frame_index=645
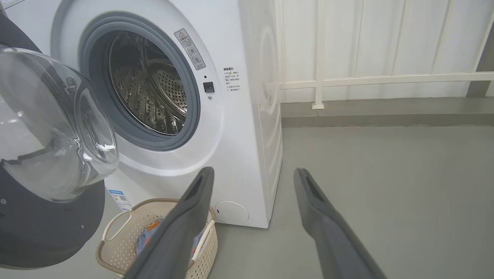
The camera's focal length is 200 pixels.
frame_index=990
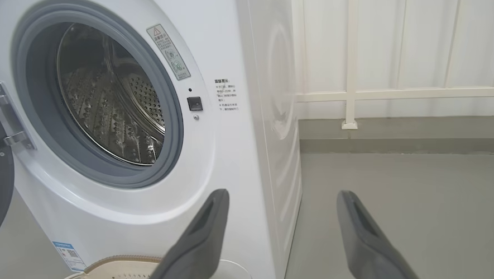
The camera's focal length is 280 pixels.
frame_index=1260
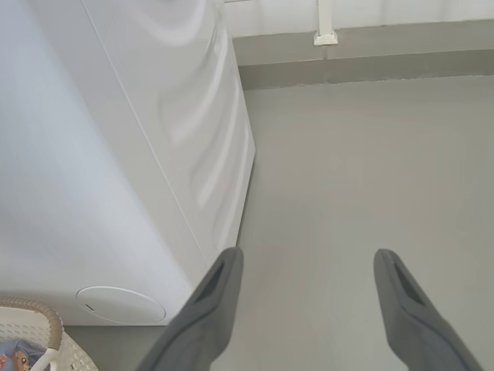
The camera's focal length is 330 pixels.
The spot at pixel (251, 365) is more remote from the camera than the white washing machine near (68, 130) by 16.6 centimetres.
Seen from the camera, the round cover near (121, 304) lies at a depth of 43.9 centimetres.
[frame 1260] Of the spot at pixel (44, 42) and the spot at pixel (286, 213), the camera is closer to the spot at pixel (44, 42).
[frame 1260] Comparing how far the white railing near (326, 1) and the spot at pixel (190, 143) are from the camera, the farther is the white railing near (326, 1).
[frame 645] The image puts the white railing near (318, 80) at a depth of 124.1 centimetres.
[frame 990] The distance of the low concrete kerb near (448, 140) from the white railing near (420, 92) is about 23.6 centimetres.
